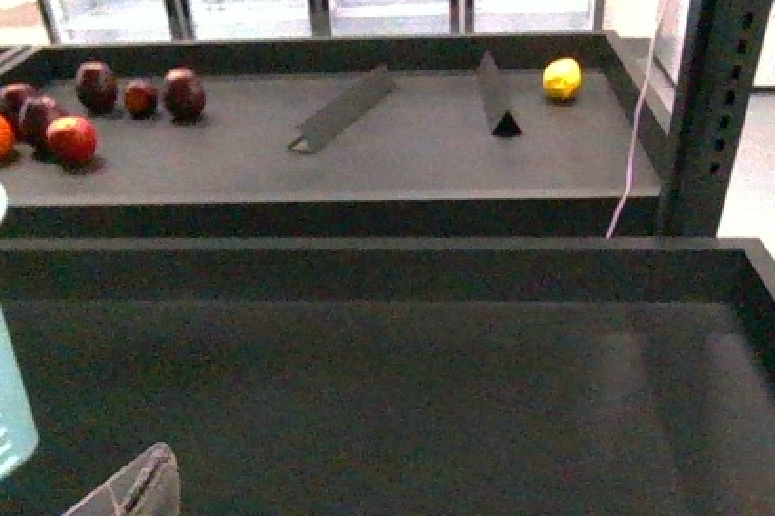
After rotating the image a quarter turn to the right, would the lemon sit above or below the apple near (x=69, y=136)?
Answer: below
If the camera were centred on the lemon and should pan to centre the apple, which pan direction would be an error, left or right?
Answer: right
